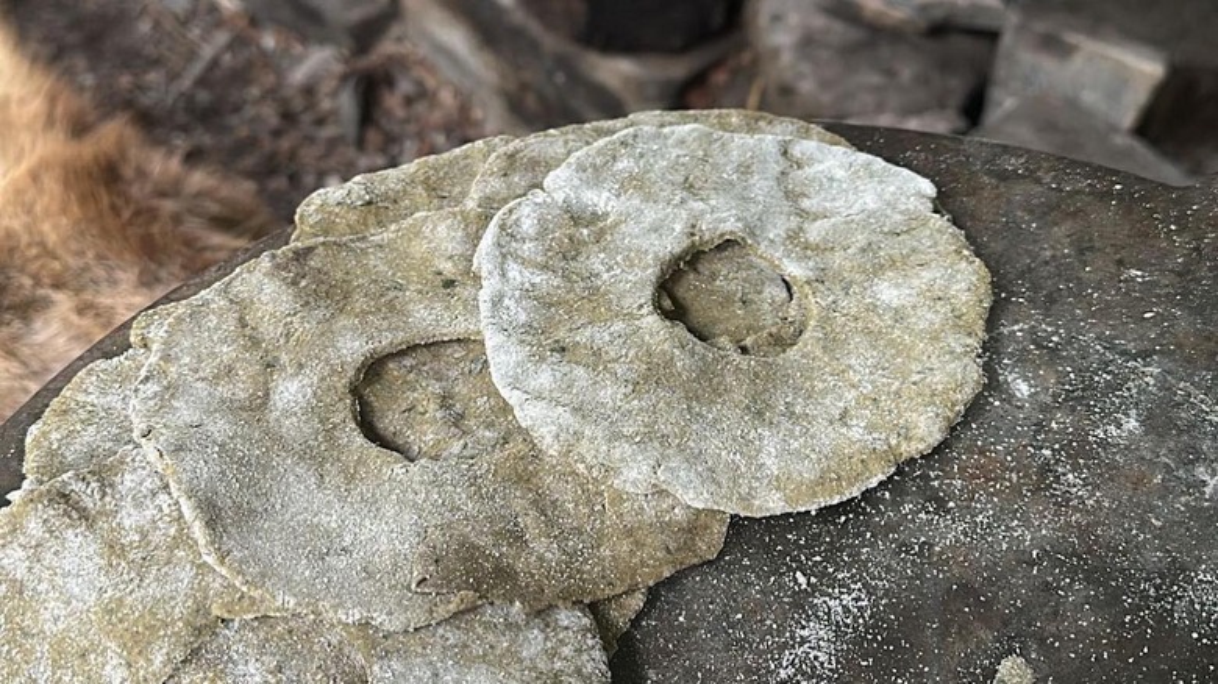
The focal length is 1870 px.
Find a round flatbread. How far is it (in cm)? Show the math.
Location: (372, 497)
Endpoints: (166, 333), (653, 581)
Apparent span = sqrt((653 - 166)^2 + (581 - 333)^2) = 547 px
Real span ≈ 17.0 cm
Depth = focal length * real span / apparent span = 1870 * 17.0 / 547 = 58.1 cm
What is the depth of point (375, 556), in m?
0.56
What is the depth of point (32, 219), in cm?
77.5
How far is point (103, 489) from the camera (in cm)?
58.7
